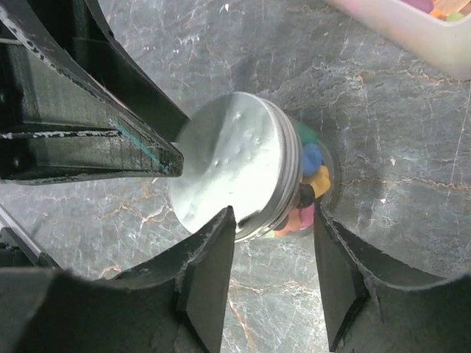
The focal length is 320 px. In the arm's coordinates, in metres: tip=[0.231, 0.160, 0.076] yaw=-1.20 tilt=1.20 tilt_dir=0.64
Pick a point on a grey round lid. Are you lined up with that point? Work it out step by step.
Grey round lid: at (229, 141)
Where the gripper would land if lowered straight down: (280, 214)
Offset right in the image ≈ -0.028 m
Offset up in the image ≈ 0.041 m
Image right, in the arm's axes = (cos(yaw), sin(yaw)) = (cos(-1.20), sin(-1.20)) = (0.362, -0.932)
Image up, in the arm's axes = (-sin(yaw), cos(yaw)) = (0.932, 0.362)
Move = offset right × image right + offset up × image up = -0.028 × (0.362, -0.932) + 0.041 × (0.932, 0.362) = (0.028, 0.041) m
Target = tip + move = (0.231, 0.160) + (0.028, 0.041) = (0.259, 0.201) m
Length of the move = √(0.028² + 0.041²) = 0.050 m
Lined up (within 0.02 m)? 0.050 ≥ 0.02, so no
